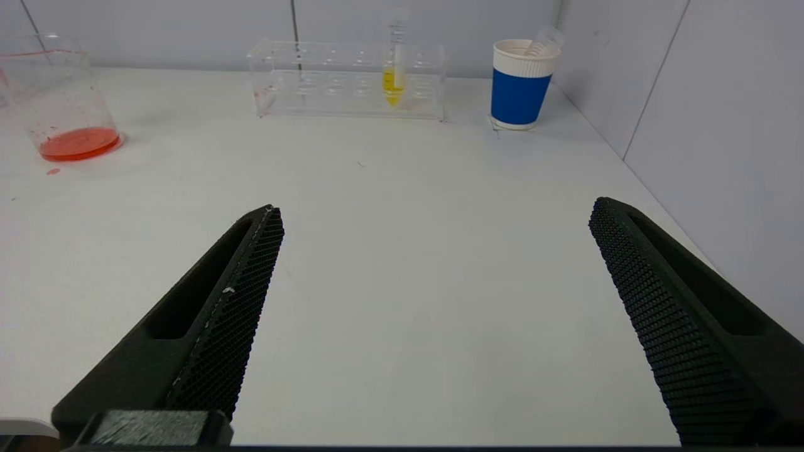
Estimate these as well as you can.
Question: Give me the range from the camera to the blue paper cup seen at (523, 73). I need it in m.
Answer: The camera is 0.458 meters from the blue paper cup seen at (523, 73).

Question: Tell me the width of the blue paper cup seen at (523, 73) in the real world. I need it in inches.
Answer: I'd estimate 2.5 inches.

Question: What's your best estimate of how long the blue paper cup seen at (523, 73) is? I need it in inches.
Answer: Around 4.4 inches, longest side.

